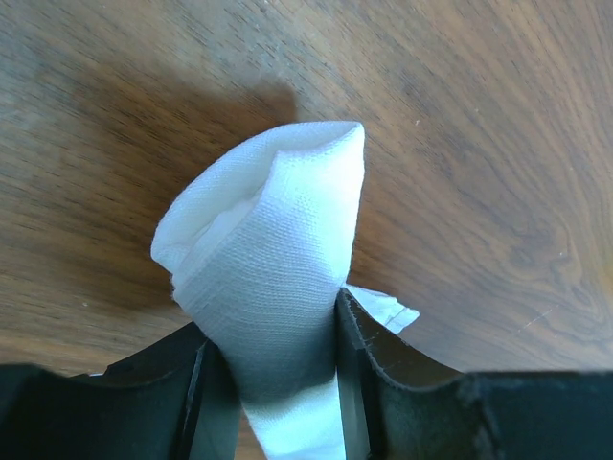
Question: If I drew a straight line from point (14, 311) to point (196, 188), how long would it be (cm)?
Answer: 6.9cm

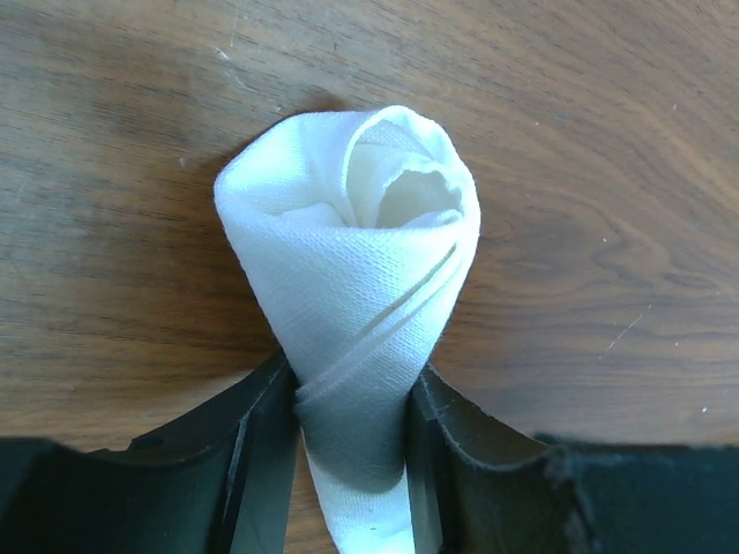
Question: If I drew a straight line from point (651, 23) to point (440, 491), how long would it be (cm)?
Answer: 17.5cm

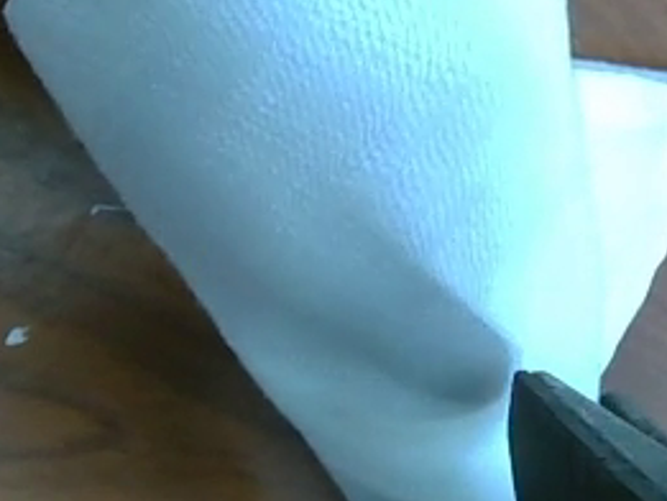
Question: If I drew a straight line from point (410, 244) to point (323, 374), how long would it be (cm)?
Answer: 3.3cm

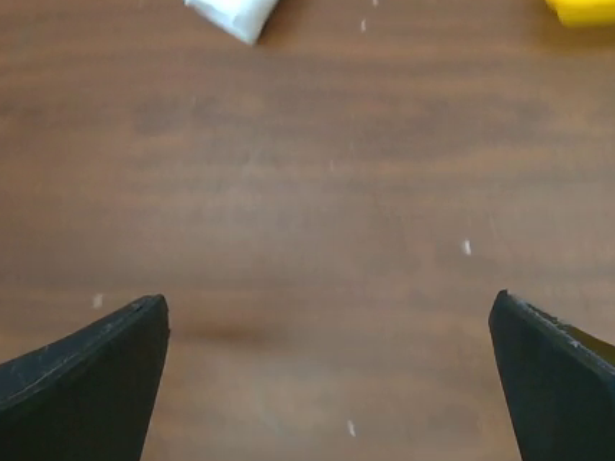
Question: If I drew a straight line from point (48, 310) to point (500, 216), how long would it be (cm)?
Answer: 34.5cm

